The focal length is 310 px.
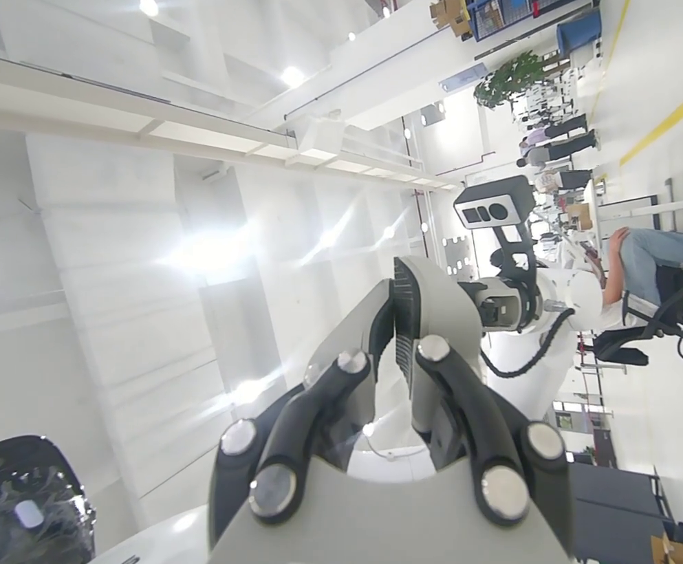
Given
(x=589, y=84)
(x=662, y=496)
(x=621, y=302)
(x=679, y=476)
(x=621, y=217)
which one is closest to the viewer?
(x=621, y=302)

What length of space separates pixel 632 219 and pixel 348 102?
514.2 cm

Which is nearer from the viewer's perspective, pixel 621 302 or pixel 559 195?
pixel 621 302

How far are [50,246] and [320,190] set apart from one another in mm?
3862

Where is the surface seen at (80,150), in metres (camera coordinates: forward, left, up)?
(4.054, 2.907, 1.515)

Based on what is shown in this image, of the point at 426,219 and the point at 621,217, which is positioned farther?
the point at 426,219

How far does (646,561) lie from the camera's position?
117.71 inches

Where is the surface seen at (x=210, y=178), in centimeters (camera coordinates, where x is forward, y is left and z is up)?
(507.7, 194.2, 160.7)

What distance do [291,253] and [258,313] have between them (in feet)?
3.906

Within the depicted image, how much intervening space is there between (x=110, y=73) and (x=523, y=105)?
255.46 inches

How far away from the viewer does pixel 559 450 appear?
0.204ft

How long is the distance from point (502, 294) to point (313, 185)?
6205mm

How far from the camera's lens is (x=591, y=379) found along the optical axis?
5.217m

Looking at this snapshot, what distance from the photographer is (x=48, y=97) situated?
339.0 cm

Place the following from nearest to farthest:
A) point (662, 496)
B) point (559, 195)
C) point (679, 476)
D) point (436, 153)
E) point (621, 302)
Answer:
point (621, 302) → point (679, 476) → point (662, 496) → point (559, 195) → point (436, 153)

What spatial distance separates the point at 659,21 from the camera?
194.6 centimetres

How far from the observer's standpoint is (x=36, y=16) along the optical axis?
10.852ft

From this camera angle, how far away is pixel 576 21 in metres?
3.677

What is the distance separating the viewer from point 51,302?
4.043 metres

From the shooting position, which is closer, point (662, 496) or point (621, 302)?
point (621, 302)

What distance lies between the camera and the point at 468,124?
6632mm

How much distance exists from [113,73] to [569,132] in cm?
685.3

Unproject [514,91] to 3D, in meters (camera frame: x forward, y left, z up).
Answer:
(4.749, -3.014, 3.314)
